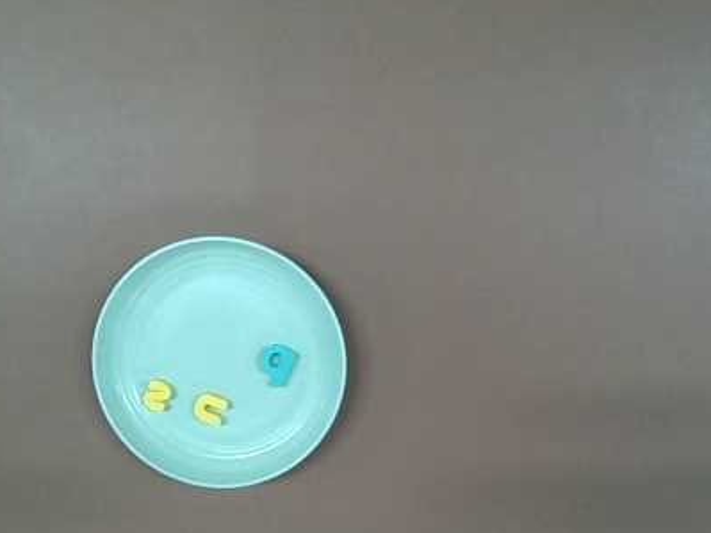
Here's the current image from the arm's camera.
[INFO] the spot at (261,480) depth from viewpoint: 529 mm
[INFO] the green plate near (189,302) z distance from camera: 547 mm
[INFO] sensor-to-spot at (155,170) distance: 551 mm
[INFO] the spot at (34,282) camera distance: 557 mm
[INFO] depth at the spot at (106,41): 549 mm
